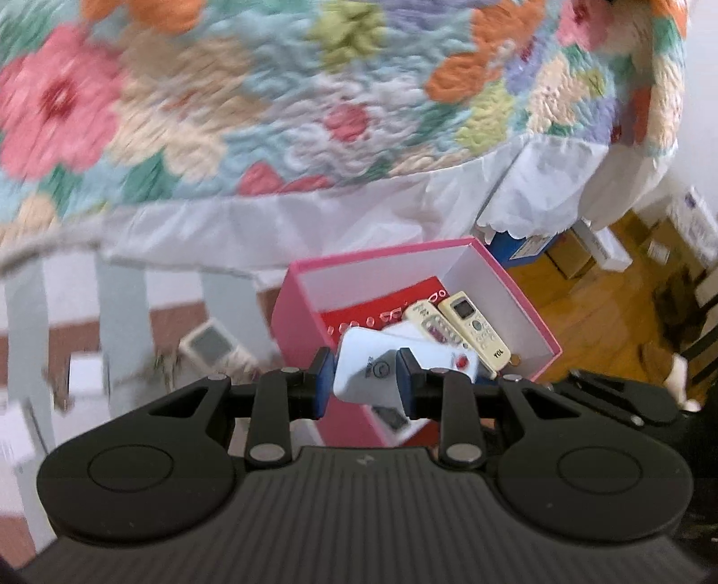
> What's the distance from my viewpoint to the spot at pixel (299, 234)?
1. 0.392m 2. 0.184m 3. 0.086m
1
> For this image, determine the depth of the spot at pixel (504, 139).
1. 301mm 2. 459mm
2
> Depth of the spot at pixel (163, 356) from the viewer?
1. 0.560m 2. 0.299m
2
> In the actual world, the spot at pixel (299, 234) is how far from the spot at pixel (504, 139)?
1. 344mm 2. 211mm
1
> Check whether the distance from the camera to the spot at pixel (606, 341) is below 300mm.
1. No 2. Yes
1
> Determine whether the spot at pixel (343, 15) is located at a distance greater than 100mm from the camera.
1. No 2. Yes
2
